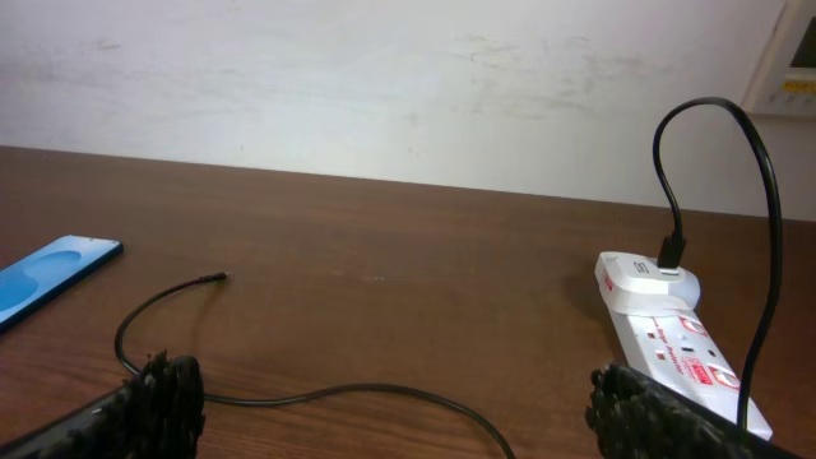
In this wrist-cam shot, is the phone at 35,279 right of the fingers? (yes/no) No
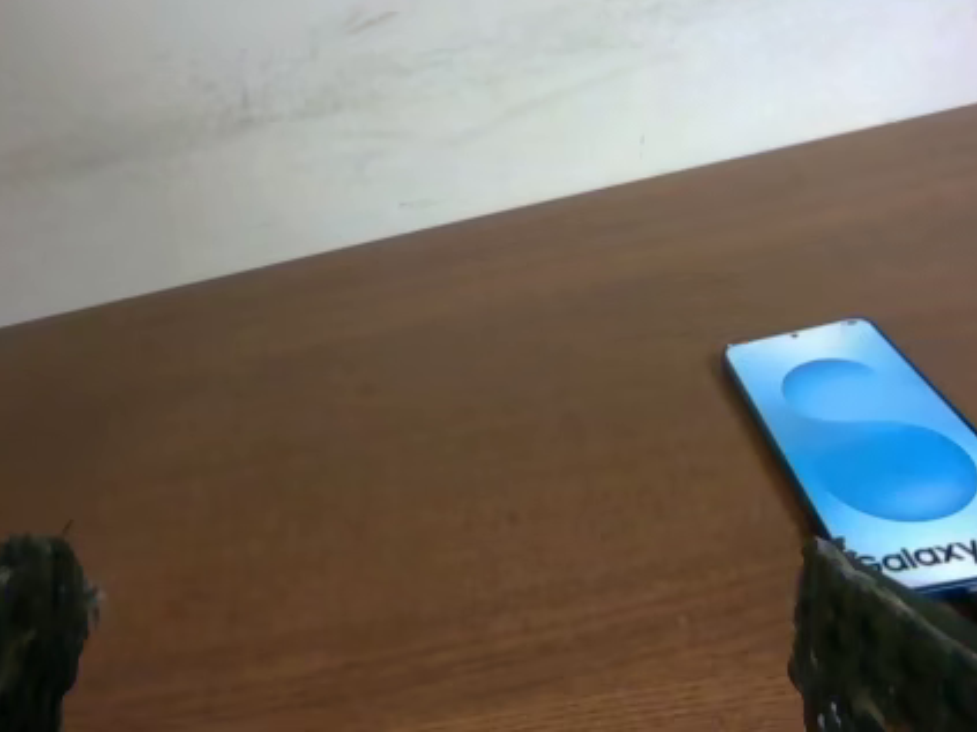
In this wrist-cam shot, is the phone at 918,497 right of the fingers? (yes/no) Yes
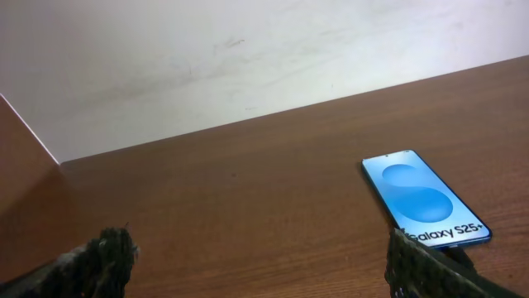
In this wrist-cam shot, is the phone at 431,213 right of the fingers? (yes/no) Yes
